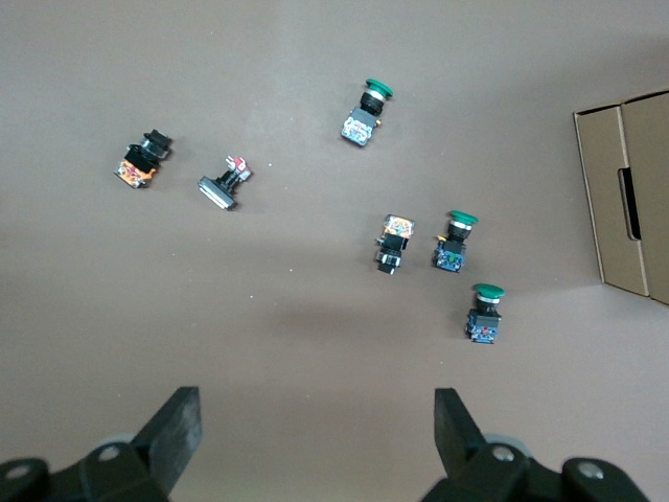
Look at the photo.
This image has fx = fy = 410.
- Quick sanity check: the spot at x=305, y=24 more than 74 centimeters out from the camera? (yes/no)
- no
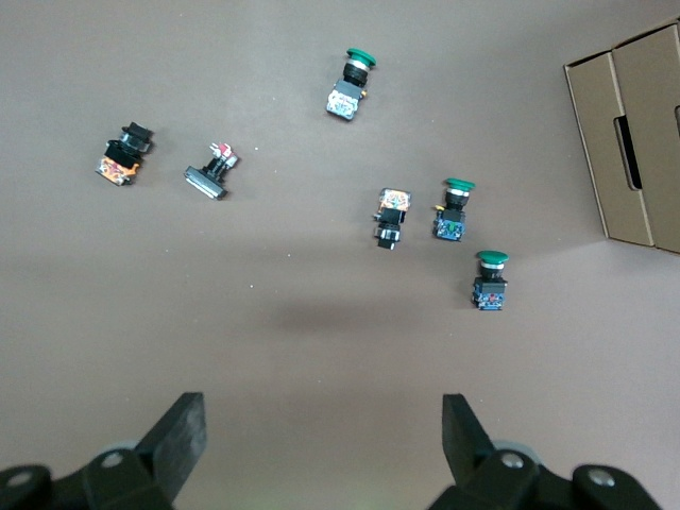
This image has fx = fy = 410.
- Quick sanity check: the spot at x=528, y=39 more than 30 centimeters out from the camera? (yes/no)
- yes
